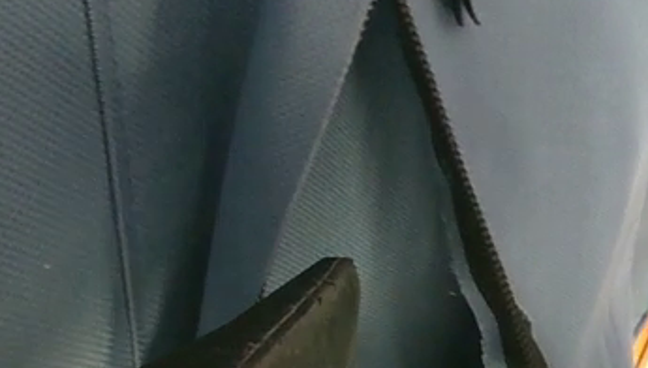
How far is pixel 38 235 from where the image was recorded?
13.1 centimetres

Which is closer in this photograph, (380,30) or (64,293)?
(64,293)

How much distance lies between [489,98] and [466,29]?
17 millimetres

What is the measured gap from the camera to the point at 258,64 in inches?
5.56

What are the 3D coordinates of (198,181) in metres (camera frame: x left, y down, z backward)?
(0.021, 0.000, -0.149)

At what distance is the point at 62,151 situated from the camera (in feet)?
0.43

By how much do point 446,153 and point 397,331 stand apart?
48mm

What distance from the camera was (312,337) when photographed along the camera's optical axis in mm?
124

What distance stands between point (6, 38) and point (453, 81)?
89mm

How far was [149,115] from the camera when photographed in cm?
14.0

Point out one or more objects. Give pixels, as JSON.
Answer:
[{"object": "zipper", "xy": [476, 224]}]

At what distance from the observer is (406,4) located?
15.7 centimetres

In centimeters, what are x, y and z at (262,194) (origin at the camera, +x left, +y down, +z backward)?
(1.0, 0.2, -14.4)

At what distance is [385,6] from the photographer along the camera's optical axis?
160 millimetres

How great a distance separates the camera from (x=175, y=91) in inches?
5.58
